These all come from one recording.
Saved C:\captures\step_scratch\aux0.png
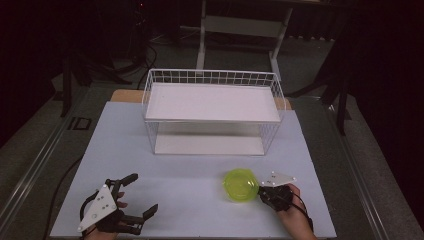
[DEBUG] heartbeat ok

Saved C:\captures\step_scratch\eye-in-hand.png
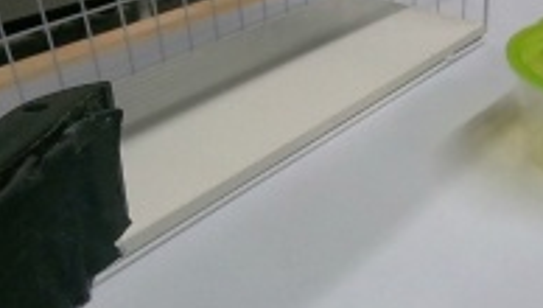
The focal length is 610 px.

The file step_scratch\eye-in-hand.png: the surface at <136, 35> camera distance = 541 mm
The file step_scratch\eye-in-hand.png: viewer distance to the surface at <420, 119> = 391 mm
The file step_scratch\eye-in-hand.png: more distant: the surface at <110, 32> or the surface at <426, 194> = the surface at <110, 32>
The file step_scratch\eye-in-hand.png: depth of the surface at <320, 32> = 489 mm
